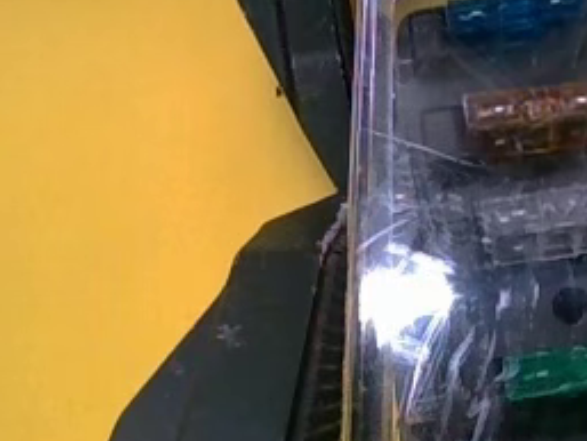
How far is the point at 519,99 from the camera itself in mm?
102

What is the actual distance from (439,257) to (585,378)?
0.064 ft

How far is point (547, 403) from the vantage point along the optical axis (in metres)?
0.087

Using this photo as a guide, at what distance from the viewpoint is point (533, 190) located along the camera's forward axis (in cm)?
9.8

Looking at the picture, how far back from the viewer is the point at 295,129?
0.145 metres

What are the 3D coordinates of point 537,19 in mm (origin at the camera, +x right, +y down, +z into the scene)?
(30, -24, 106)

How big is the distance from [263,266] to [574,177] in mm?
38

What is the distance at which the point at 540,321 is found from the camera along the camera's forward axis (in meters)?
0.090

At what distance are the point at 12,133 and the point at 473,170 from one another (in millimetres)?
89

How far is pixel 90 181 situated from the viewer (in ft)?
0.498

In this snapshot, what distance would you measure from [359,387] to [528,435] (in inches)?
0.67

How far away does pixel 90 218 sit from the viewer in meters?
0.150

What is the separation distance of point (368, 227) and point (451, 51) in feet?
0.092

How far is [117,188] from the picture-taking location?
5.90 inches

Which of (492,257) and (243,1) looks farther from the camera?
(243,1)

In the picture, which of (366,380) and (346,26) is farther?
(346,26)

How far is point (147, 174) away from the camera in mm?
149

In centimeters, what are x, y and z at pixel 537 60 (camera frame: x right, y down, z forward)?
(2.9, -1.9, 10.5)

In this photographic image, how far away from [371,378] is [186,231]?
0.209ft

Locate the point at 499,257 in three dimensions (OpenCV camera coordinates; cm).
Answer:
(2.2, 0.4, 9.4)
